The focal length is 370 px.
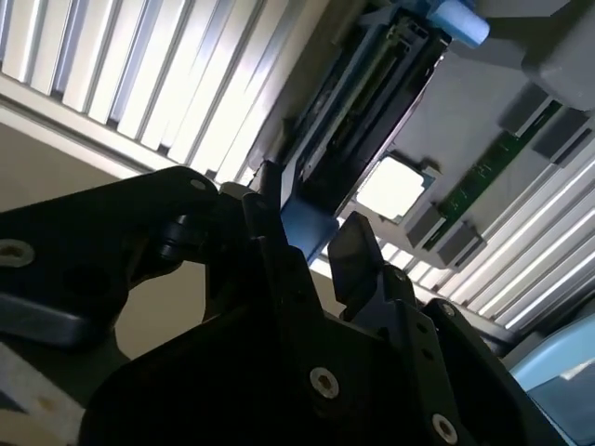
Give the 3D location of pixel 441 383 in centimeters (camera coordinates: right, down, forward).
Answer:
(2.9, 3.2, 7.5)

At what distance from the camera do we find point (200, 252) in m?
0.10

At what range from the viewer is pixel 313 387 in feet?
0.20

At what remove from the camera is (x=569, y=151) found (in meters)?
0.26

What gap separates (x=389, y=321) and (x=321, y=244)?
0.05 meters

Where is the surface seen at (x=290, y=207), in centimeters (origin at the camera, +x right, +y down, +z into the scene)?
(-0.3, -0.7, 13.3)

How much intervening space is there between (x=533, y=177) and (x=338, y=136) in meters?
0.24

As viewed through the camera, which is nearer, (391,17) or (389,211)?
(391,17)

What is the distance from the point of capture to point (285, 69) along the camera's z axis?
0.25 m

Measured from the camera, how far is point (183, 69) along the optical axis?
25.3 centimetres

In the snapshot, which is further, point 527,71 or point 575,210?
point 575,210

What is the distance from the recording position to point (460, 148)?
0.28 meters

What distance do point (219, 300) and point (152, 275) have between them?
0.02 m

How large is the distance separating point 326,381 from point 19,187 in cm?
33.6

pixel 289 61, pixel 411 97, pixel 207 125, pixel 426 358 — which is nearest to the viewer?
pixel 426 358

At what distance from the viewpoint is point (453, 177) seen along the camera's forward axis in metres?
0.29

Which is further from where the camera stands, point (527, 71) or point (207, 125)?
point (207, 125)

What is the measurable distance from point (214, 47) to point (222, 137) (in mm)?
62

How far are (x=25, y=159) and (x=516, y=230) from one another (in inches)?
16.36

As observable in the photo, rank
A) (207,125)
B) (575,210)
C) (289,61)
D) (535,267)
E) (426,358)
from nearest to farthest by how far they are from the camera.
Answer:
(426,358), (289,61), (207,125), (575,210), (535,267)

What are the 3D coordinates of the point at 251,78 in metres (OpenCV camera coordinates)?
(-0.033, -0.104, 0.257)

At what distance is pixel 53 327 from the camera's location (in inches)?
2.29

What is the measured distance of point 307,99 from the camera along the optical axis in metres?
0.26
